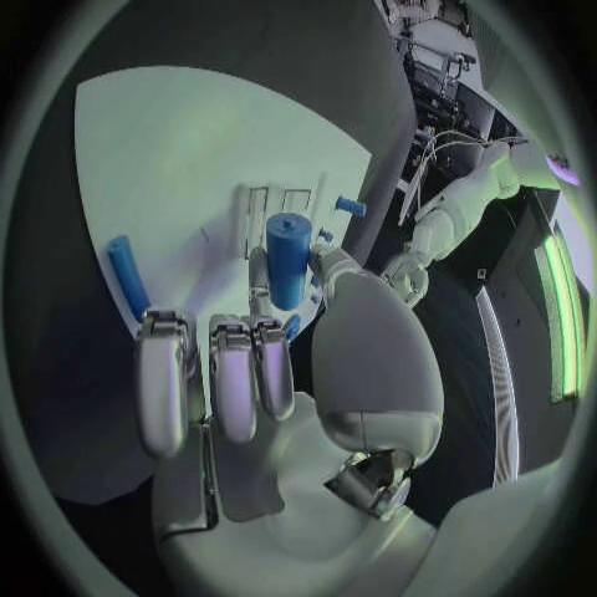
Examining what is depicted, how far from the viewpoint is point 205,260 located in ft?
0.437

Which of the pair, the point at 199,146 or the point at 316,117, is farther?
the point at 316,117

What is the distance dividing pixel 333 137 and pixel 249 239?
0.501ft

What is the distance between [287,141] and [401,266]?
356 millimetres

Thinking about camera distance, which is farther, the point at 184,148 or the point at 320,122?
the point at 320,122

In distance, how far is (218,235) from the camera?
132mm

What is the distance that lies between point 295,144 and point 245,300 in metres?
0.153

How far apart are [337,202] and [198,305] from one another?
229mm

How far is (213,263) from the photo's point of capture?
0.141 meters

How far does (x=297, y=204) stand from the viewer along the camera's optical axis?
6.55 inches

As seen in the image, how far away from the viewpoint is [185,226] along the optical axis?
4.14 inches

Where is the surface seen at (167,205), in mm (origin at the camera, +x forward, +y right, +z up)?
(87, -85, 49)

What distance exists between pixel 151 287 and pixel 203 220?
0.059 m

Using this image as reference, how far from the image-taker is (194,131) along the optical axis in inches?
2.98

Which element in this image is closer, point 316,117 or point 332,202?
point 316,117

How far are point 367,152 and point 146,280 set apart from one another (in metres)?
0.365

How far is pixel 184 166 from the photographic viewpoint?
0.273 feet

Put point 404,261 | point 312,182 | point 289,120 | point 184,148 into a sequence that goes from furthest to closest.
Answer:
point 404,261 > point 312,182 > point 289,120 > point 184,148

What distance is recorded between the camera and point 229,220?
0.134 m

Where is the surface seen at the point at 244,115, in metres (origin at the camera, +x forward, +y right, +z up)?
(0.093, -0.038, 0.109)

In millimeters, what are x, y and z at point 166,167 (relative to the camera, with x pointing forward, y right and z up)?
(74, -80, 65)

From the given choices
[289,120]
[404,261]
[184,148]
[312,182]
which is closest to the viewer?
[184,148]

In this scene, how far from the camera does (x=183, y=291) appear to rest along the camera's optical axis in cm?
12.8
